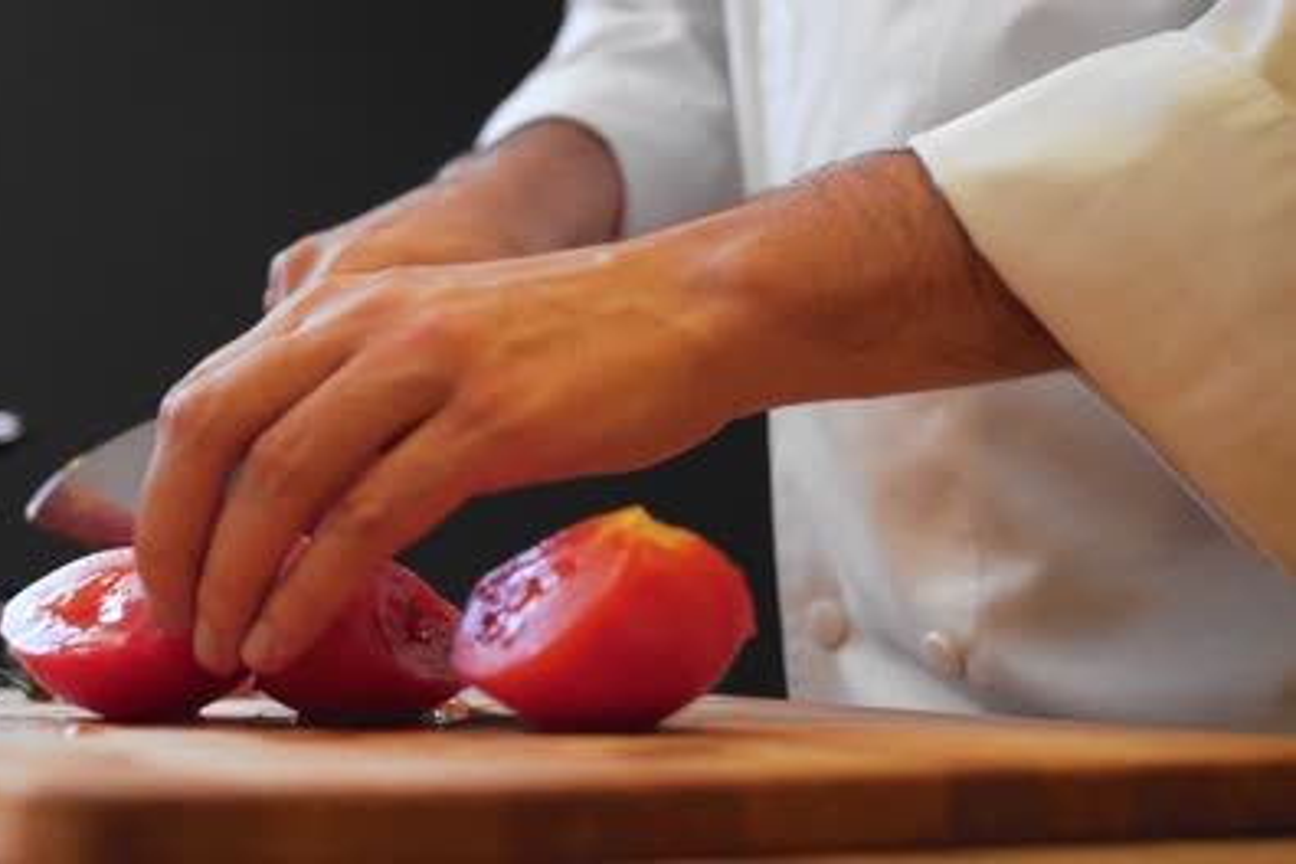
### What's the overall length of the red tomato near 607,623?
Around 0.067 m.

### The red tomato near 607,623 vs the stainless steel knife, which is nearer the lens?
The red tomato.

### Can you estimate how far the stainless steel knife near 96,492 is from the red tomato near 607,623?
Around 0.305 m.

